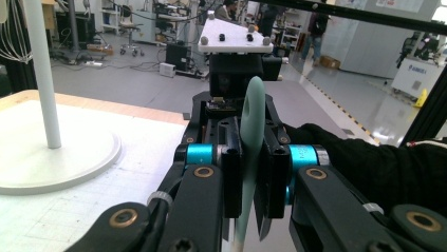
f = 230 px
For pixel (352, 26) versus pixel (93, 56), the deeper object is pixel (352, 26).
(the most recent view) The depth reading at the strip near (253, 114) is 88mm.
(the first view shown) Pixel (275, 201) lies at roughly 87mm from the camera.
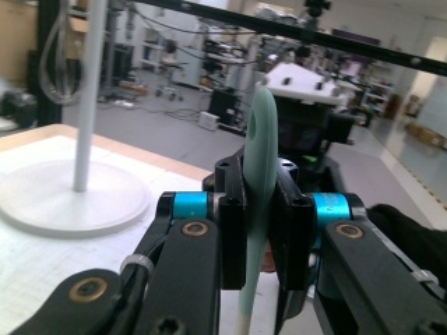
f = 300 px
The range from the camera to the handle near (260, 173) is 89mm.
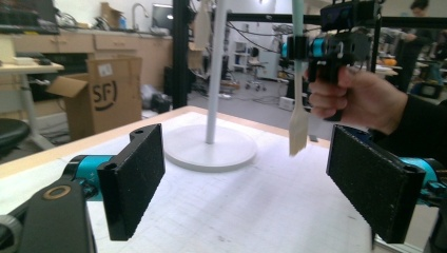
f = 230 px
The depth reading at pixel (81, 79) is 1588mm.
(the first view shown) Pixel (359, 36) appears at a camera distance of 4286mm.
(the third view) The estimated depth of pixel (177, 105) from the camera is 1548mm.
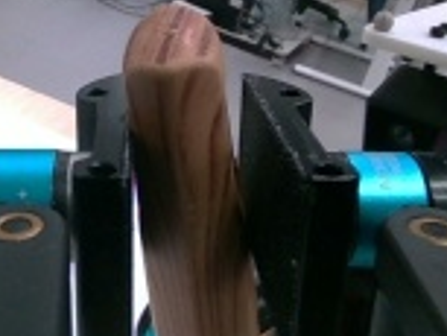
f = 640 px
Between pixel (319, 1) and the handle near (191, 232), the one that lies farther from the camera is pixel (319, 1).
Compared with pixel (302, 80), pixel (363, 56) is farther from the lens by 621mm.
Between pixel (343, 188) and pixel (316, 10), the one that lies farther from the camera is pixel (316, 10).
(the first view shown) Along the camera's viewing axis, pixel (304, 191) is 67mm out.
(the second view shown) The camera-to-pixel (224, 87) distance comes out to 3338mm.
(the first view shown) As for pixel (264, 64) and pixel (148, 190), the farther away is pixel (148, 190).
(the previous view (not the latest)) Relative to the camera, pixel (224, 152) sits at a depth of 469mm.
